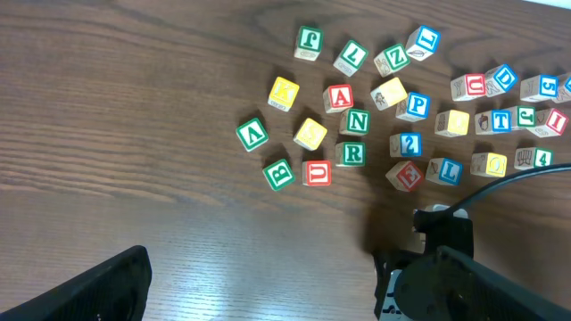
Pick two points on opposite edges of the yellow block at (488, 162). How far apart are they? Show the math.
Actual span ≈ 3.3 cm
Opposite edges: (488, 152), (488, 176)
Span in pixels = 176 - 152 = 24 px
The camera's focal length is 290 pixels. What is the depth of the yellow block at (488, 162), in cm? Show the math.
Depth = focal length * actual span / span in pixels = 290 * 3.3 / 24 = 39.9 cm
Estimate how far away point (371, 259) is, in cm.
39.7
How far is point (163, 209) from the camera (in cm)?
36.2
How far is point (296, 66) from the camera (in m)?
0.393
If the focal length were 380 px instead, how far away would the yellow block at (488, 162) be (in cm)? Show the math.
Depth = focal length * actual span / span in pixels = 380 * 3.3 / 24 = 52.2 cm
